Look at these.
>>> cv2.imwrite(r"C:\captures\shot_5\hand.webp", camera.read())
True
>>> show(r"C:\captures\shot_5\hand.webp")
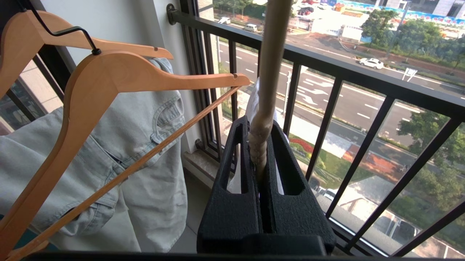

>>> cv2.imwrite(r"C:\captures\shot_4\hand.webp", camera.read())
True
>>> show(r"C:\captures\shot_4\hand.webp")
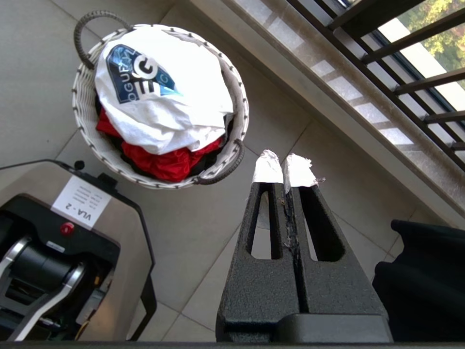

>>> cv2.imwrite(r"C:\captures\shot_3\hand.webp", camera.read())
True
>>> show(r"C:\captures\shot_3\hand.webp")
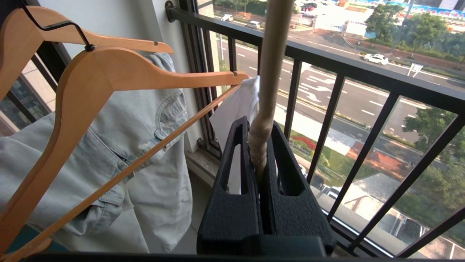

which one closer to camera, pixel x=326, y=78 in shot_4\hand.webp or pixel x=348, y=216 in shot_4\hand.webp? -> pixel x=326, y=78 in shot_4\hand.webp
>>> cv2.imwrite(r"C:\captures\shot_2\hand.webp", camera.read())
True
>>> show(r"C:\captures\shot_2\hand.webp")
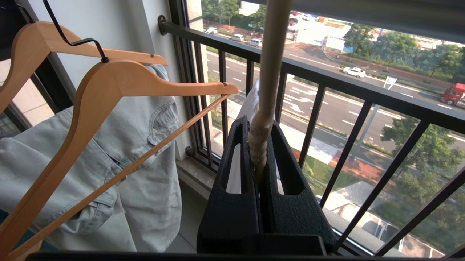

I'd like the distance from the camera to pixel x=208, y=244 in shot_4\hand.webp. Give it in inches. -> 49.9 in
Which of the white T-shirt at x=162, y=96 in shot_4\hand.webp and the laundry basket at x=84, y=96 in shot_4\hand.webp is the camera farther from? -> the laundry basket
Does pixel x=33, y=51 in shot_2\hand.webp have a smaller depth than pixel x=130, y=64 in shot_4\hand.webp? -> yes
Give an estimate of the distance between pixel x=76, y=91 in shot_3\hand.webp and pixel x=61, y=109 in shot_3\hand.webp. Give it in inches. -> 0.9 in
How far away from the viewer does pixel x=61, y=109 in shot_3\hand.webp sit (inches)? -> 9.4 in
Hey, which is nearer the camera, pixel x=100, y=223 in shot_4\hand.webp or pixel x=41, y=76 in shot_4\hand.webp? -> pixel x=100, y=223 in shot_4\hand.webp
